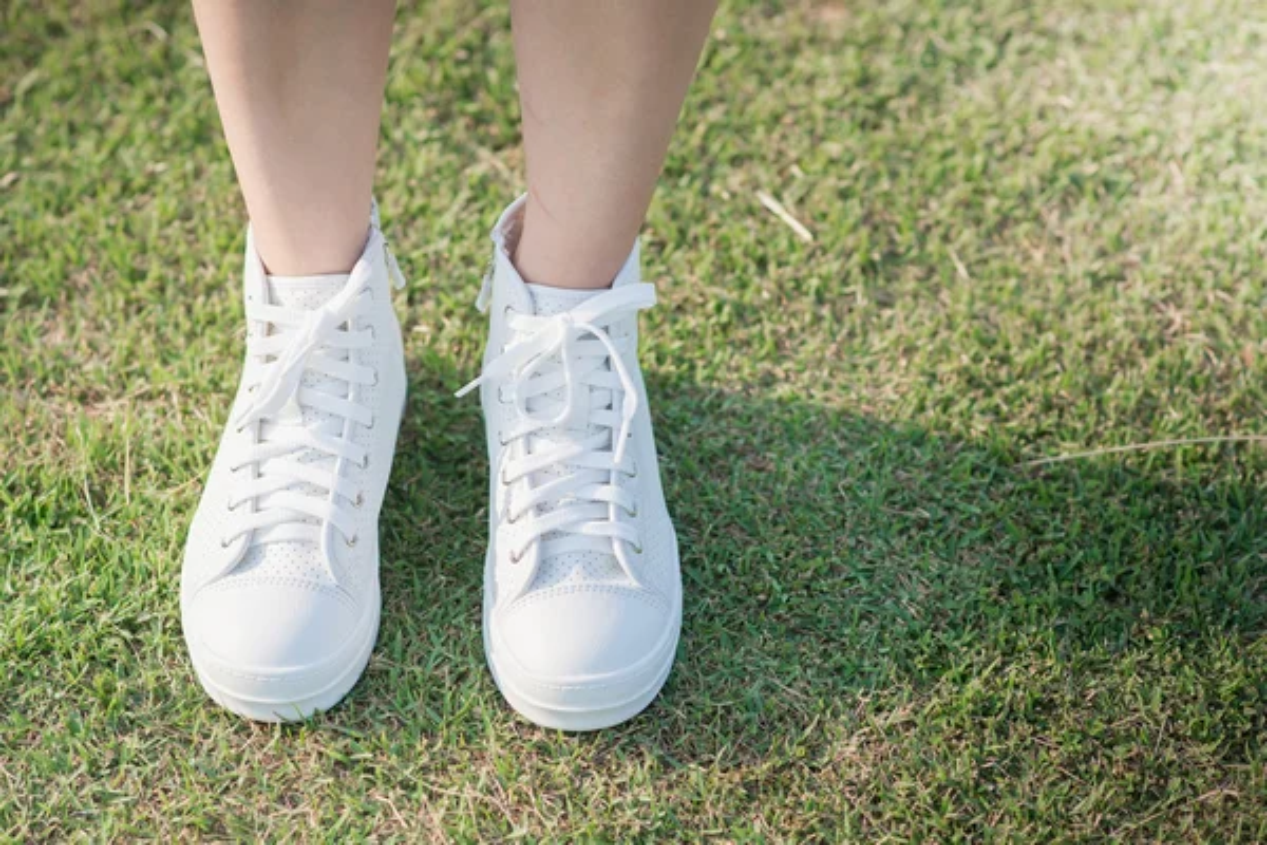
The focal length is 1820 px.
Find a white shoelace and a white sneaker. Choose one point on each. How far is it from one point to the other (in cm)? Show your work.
White shoelace: pixel (571, 423), depth ≈ 93.5 cm
White sneaker: pixel (575, 503), depth ≈ 92.8 cm
Offset in the image plane ≈ 4.1 cm
Depth offset = 93.5 - 92.8 = 0.7 cm
Distance = √(offset in the image plane² + depth offset²) = √(4.1² + 0.7²) = 4.2 cm
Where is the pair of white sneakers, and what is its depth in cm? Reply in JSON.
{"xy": [338, 474], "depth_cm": 92.8}
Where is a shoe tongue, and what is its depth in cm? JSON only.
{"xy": [569, 558], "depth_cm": 91.9}
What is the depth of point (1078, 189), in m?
1.21
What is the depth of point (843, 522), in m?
1.02
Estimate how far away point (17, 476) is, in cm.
101.4
